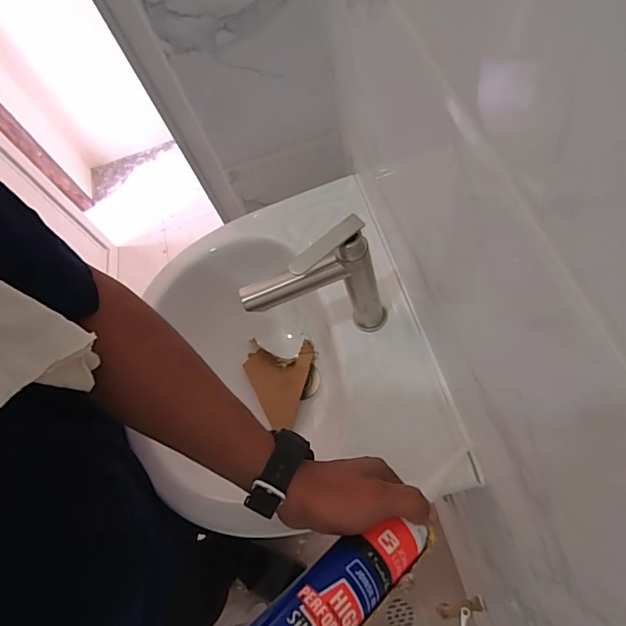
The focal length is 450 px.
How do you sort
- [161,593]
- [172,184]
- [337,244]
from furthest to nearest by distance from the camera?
[172,184], [161,593], [337,244]

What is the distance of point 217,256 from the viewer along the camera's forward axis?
1.990ft

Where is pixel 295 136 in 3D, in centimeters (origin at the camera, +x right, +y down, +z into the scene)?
(-2.5, -24.7, 63.1)

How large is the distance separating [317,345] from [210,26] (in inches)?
16.25

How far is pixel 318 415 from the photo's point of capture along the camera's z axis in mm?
587

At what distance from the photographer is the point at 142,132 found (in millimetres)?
1716

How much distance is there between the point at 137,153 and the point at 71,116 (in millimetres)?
255

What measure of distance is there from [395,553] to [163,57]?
1.749ft

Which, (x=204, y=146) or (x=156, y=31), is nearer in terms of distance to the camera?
(x=156, y=31)

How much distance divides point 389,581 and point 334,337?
270 mm

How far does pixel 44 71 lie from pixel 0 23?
0.164m

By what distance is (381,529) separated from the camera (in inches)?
13.11

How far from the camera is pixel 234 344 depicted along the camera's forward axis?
0.653m

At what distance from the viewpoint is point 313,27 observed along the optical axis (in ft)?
1.649

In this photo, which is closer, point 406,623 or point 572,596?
point 572,596

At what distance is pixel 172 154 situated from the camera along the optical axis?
1.829 m

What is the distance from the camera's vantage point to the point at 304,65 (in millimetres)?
540

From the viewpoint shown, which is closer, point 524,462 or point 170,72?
point 524,462

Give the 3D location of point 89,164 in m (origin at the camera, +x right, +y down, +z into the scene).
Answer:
(-0.920, -0.610, 1.857)

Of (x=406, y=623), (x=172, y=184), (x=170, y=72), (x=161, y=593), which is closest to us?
(x=161, y=593)

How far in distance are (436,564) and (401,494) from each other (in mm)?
934

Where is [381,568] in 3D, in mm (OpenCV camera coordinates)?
(48, 180, 318)

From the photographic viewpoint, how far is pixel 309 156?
2.146 feet
